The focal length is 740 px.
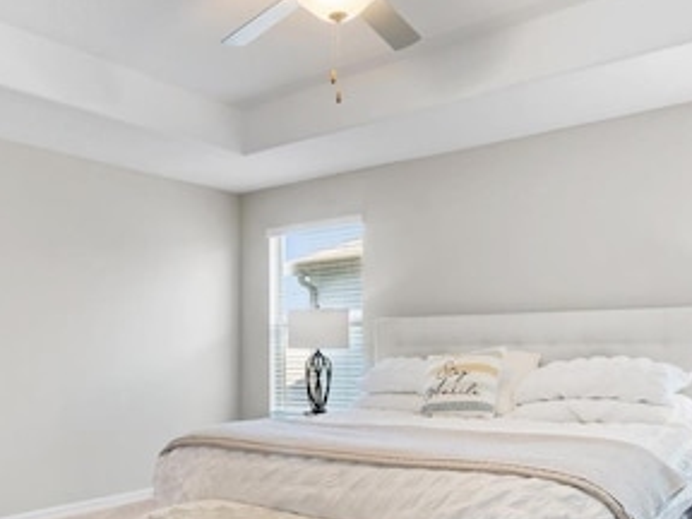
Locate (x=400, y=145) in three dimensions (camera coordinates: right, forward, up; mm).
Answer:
(333, 5045, 739)

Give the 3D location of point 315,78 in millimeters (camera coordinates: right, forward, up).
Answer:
(-206, 4650, 1098)

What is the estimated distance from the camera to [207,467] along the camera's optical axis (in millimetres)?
3162

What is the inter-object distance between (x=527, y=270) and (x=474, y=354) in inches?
30.5

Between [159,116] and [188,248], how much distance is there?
1.57m

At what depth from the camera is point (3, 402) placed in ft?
14.5

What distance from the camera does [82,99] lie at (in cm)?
403

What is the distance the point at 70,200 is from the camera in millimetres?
4971

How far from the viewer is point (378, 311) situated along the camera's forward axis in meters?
5.49

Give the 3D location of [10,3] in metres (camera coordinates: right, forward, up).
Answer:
(-1.60, 3.47, 1.21)

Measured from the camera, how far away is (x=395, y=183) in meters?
5.50

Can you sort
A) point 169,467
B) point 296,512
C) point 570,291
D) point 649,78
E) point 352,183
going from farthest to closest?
point 352,183 → point 570,291 → point 649,78 → point 169,467 → point 296,512

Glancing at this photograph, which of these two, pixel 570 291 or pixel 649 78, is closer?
pixel 649 78

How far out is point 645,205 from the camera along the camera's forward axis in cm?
449

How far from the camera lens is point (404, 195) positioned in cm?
545

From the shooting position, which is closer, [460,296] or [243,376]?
[460,296]

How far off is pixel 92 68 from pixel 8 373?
77.6 inches

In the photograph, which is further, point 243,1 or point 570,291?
point 570,291

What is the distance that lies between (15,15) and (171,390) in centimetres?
300

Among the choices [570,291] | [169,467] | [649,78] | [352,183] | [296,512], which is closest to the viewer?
[296,512]

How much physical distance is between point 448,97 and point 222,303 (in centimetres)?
278

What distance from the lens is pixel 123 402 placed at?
5.18 m

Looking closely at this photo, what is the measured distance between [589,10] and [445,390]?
2009mm
